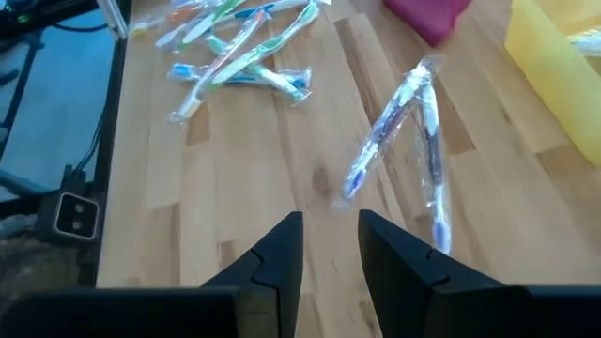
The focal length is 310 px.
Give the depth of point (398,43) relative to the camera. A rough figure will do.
Approximately 36 centimeters
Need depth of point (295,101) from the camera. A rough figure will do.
Approximately 36 centimeters
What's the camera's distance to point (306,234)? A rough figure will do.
Approximately 29 centimeters
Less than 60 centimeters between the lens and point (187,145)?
Yes
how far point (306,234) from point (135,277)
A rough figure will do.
Approximately 18 centimeters
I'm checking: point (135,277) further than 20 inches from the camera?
No
